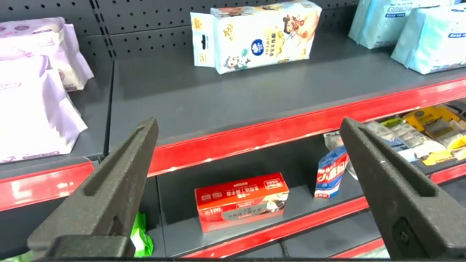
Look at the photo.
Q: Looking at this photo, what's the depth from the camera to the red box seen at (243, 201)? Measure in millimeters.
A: Looks like 603 mm.
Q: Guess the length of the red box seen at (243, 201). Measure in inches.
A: Looks like 9.4 in.
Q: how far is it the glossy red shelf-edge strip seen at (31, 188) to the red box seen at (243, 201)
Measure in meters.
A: Roughly 0.426 m in a straight line.
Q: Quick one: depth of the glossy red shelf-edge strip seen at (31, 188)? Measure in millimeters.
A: It's 315 mm away.
